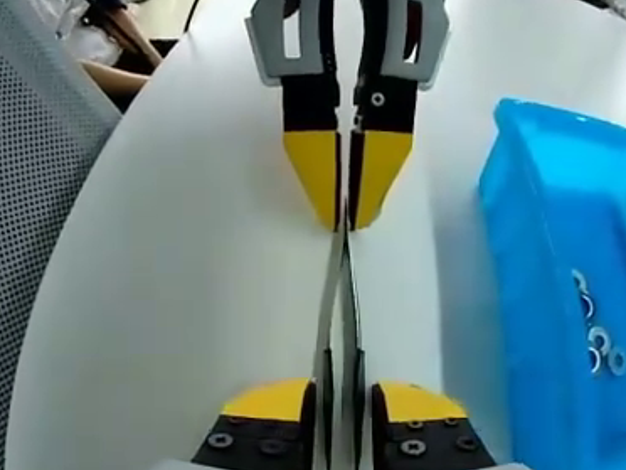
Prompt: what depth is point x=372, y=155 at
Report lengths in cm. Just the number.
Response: 14

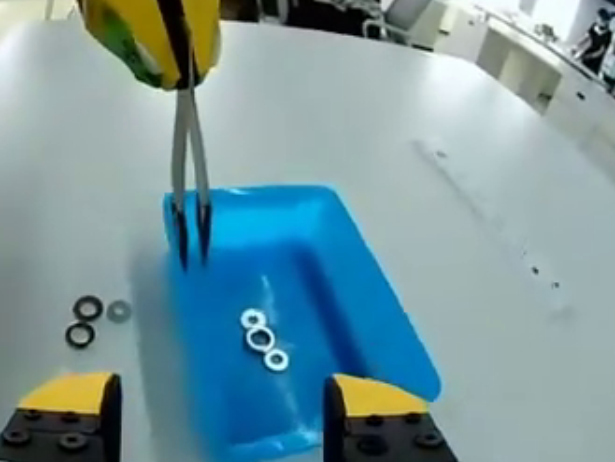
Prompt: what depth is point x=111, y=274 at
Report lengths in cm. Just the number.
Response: 24

